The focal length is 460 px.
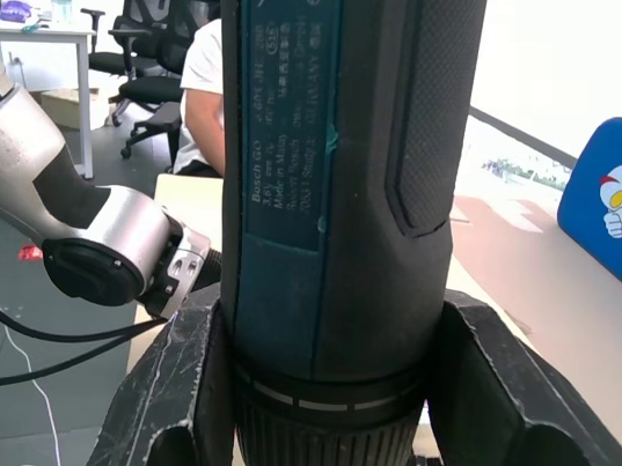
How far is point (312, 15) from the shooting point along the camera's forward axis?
0.055m

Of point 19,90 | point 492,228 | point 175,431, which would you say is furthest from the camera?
point 492,228

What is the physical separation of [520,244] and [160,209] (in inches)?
21.84

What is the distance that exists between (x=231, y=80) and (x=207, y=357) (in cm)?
3.9

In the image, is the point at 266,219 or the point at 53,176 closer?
the point at 266,219

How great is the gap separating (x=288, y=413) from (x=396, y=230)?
3.5 cm

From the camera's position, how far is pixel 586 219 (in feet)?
2.324

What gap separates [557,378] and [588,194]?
30.24 inches

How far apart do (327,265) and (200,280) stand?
270 mm

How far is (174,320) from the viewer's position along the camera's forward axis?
0.240 ft

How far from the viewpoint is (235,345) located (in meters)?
0.075

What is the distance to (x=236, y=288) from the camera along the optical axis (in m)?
0.070

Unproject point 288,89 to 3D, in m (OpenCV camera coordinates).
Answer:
(-0.003, -0.018, 0.058)

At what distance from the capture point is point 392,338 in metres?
0.068

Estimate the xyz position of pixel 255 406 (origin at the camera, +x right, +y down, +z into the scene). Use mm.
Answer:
(-9, 29, 76)

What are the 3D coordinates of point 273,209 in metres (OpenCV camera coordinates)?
(-0.005, -0.003, 0.062)

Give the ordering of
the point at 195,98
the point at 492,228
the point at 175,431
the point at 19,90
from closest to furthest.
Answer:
the point at 175,431
the point at 19,90
the point at 492,228
the point at 195,98

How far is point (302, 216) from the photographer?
0.199 ft

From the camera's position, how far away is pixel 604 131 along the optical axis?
2.354 ft

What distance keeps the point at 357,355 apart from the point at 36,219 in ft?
0.911

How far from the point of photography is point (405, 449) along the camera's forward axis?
3.34 inches

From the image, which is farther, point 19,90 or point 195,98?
point 195,98

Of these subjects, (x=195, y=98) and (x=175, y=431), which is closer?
(x=175, y=431)
